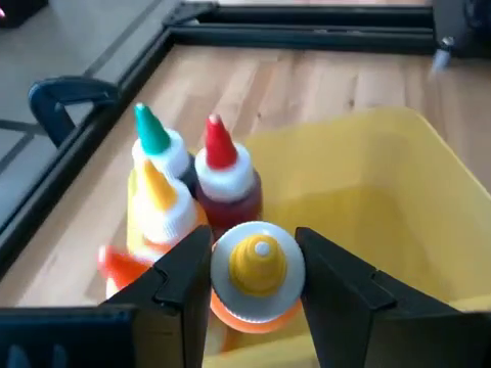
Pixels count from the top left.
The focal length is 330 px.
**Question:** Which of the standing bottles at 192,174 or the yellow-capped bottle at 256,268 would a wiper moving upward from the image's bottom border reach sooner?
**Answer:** the yellow-capped bottle

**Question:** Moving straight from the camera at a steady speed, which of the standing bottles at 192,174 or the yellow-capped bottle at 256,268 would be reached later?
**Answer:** the standing bottles

